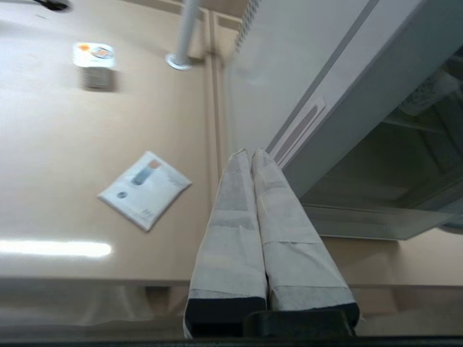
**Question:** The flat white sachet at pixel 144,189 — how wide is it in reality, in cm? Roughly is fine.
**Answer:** 13 centimetres

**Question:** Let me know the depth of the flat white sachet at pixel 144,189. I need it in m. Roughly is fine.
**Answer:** 0.55 metres

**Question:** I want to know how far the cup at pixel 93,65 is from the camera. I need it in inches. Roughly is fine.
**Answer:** 23 inches

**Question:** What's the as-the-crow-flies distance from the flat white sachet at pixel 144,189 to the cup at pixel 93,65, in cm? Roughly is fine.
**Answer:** 26 centimetres

